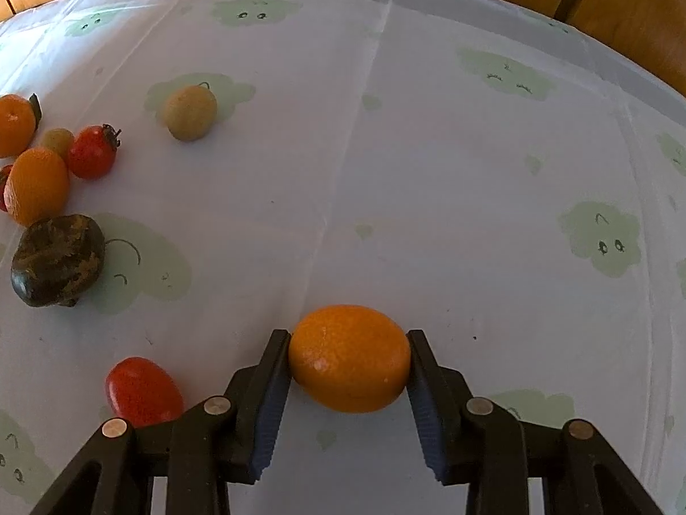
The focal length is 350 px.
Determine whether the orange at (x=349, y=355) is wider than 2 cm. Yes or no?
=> yes
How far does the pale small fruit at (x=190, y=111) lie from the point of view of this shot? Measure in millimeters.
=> I'd estimate 144 mm.
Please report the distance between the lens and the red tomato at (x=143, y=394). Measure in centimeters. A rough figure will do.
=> Looks like 9 cm.
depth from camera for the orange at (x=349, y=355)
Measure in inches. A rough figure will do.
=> The orange at (x=349, y=355) sits about 4 in away.
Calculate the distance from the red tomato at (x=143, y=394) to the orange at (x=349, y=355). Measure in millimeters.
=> roughly 70 mm
